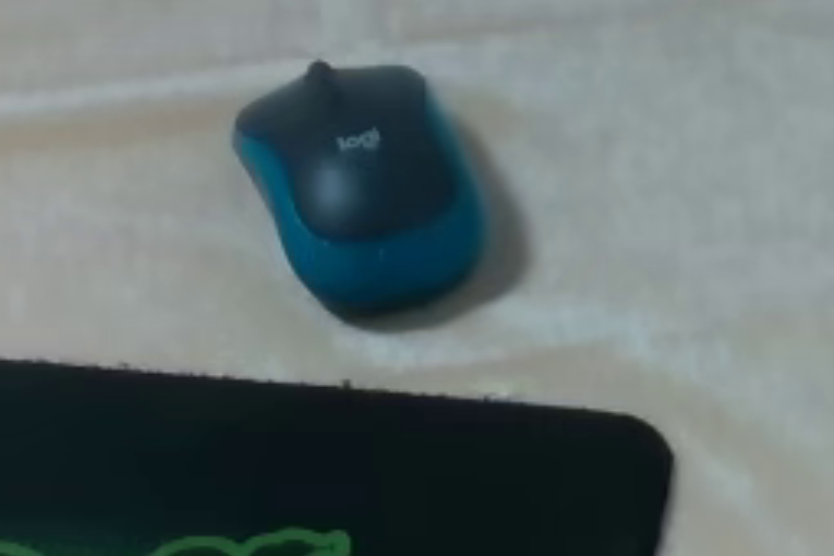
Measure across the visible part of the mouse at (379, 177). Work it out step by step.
True size ≈ 5.5 cm
Edge pixels: (279, 228), (460, 137)
Apparent size = √((460 − 279)² + (228 − 137)²) = 203 px
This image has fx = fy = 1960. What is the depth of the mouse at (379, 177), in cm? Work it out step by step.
Depth = focal length × true size / apparent size = 1960 × 5.5 / 203 = 53.1 cm
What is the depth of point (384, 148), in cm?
51.2
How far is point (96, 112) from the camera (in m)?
0.589
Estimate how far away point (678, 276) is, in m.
0.530
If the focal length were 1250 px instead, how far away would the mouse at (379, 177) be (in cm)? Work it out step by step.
Depth = focal length × true size / apparent size = 1250 × 5.5 / 203 = 33.9 cm
